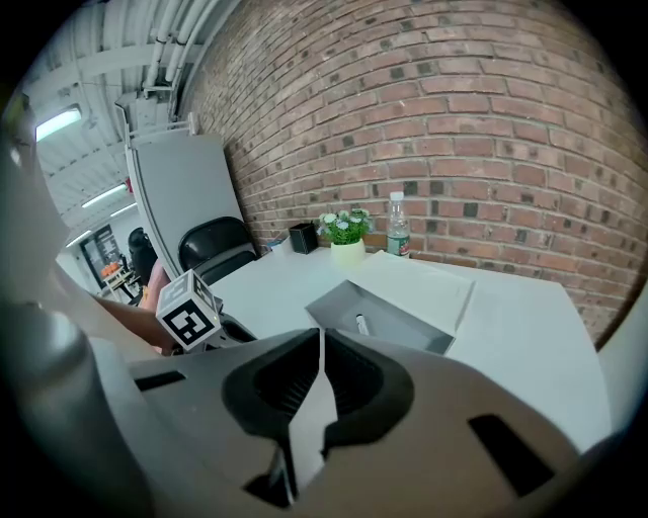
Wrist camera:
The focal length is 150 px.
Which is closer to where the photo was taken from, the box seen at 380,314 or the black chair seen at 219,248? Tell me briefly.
Closer: the box
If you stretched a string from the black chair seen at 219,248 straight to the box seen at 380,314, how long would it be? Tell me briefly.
Roughly 0.872 metres in a straight line.
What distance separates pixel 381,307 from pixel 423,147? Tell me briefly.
My estimate is 0.438 metres.
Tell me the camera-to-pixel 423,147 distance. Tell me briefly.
Maybe 0.324 metres.
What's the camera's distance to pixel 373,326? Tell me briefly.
Maybe 0.280 metres.
